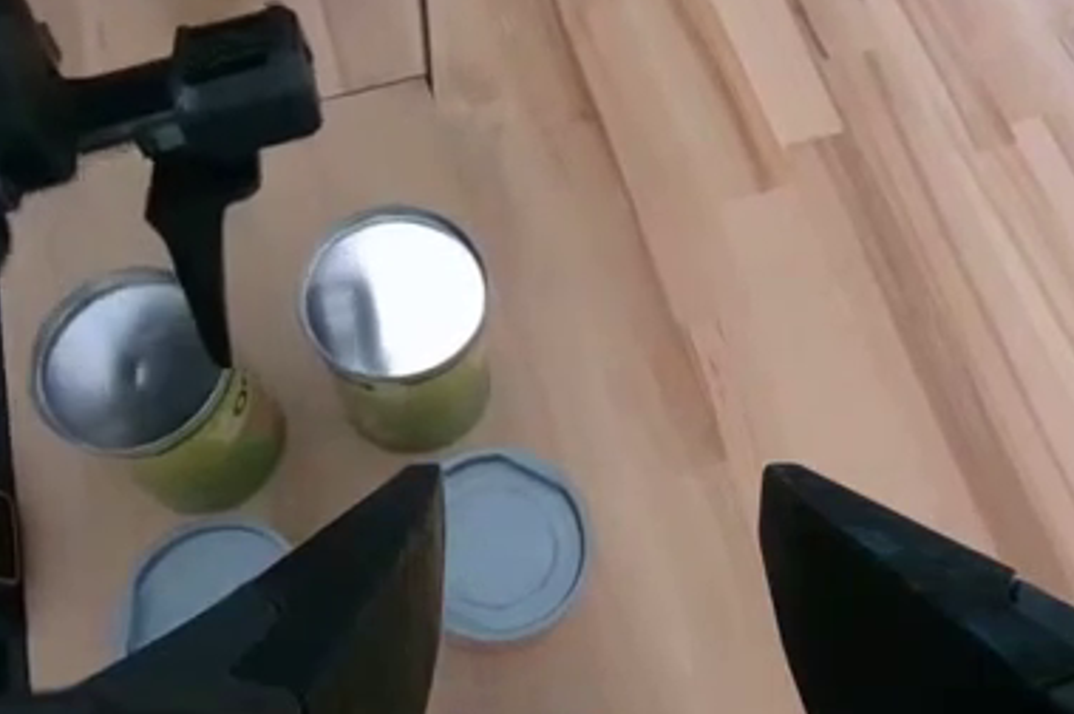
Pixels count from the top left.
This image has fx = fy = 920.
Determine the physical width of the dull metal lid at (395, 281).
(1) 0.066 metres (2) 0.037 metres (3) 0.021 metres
(1) 0.066 metres
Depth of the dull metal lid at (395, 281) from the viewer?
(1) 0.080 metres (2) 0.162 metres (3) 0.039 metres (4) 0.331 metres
(4) 0.331 metres
